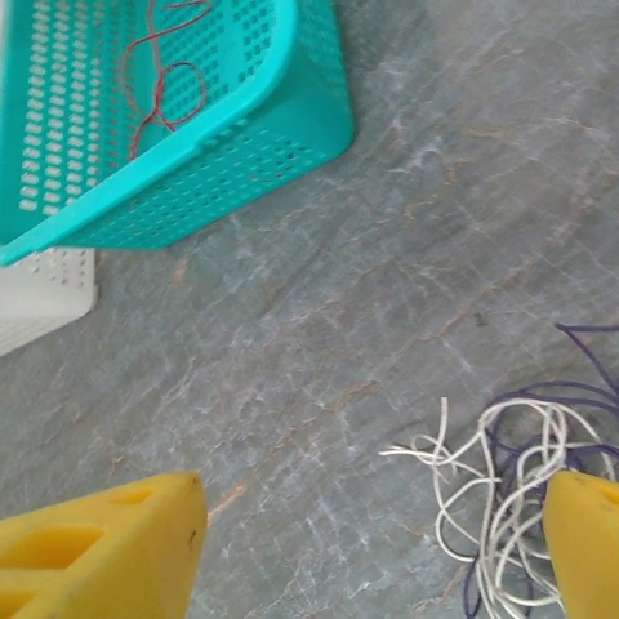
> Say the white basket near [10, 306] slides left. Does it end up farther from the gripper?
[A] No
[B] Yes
B
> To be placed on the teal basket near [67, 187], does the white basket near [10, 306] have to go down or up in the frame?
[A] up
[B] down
A
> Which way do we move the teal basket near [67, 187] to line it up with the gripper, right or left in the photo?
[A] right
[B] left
A
